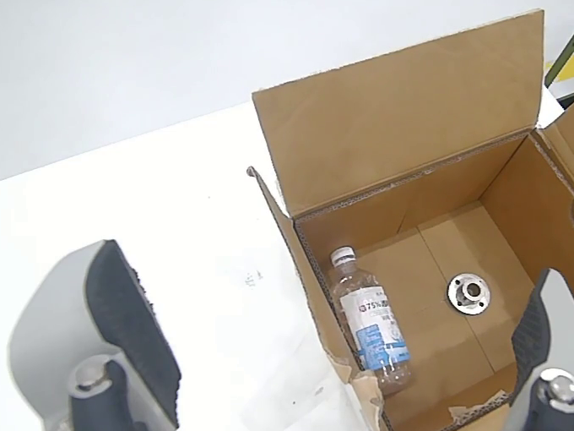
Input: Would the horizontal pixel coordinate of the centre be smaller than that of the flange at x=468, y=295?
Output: yes
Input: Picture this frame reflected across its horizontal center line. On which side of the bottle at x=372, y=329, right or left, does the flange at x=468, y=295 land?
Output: right
